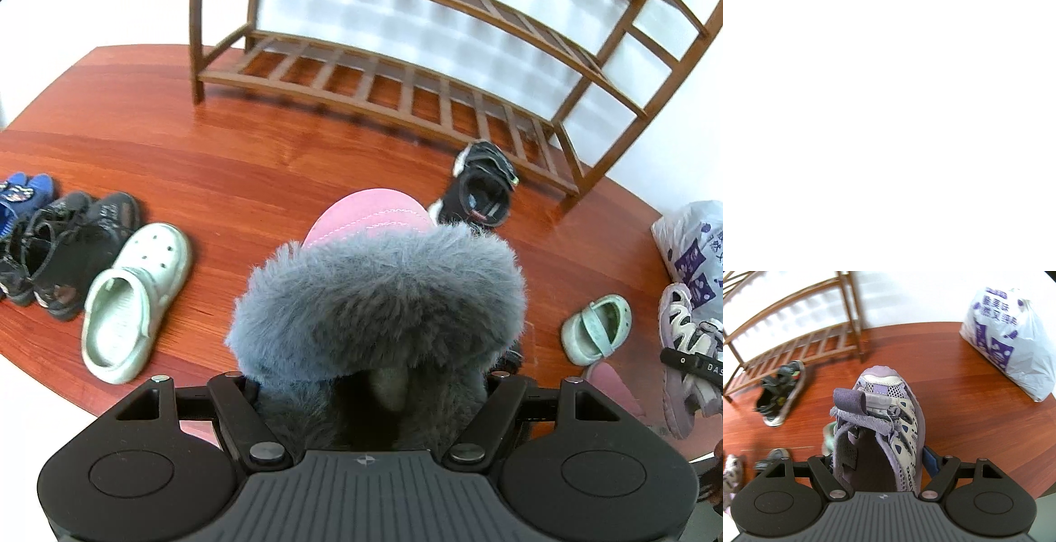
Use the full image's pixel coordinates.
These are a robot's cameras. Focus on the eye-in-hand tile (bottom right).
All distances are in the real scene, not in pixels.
The direct distance between the spot at pixel 1011,361 and the spot at pixel 981,349 works out to 103 mm.
Measured from the camera, the spot at pixel 932,394 is 357 mm away.
Measured point to point, the spot at pixel 937,483 and the spot at pixel 785,304 are 443 mm apart.
The direct distance between the spot at pixel 825,399 and the spot at pixel 932,394 works out to 265 mm.
Of the spot at pixel 1011,361 and the spot at pixel 981,349, the lower depth value goes to the spot at pixel 1011,361.
From the lens, the spot at pixel 785,304 is about 259 mm away.
Checking the spot at pixel 1012,354 against the spot at pixel 937,483, the one with less depth is the spot at pixel 937,483.
